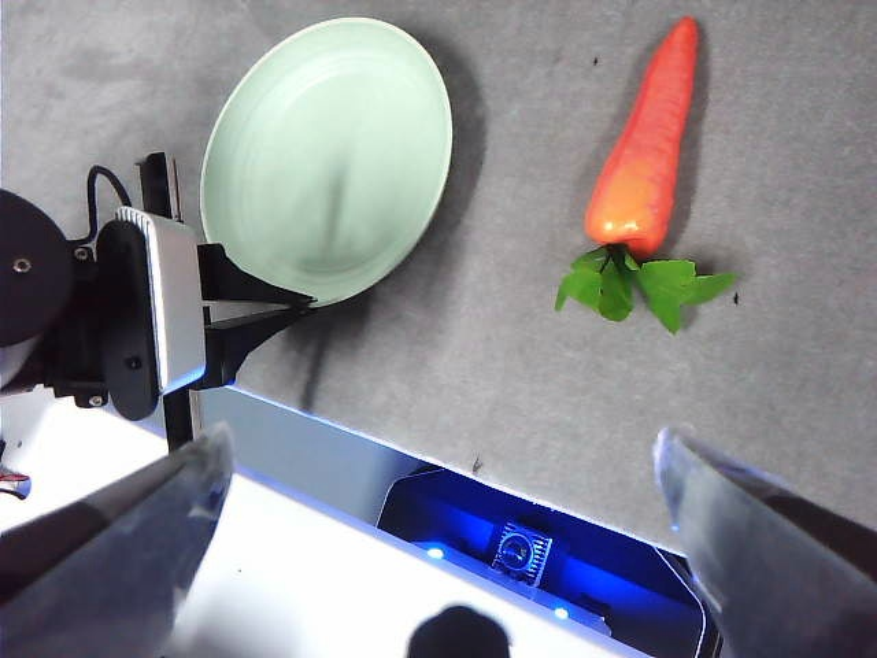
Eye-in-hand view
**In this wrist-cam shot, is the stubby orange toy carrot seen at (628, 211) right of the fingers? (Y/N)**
Y.

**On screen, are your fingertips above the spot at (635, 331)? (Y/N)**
N.

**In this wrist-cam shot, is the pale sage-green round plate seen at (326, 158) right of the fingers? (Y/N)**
N.

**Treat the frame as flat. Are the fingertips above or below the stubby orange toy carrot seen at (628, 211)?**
The fingertips appear below the stubby orange toy carrot seen at (628, 211) in the frame.

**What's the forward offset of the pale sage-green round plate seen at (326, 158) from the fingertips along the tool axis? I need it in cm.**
34.0 centimeters or so.

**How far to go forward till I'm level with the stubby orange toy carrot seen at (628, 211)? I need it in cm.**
About 19.0 centimeters, forward only.

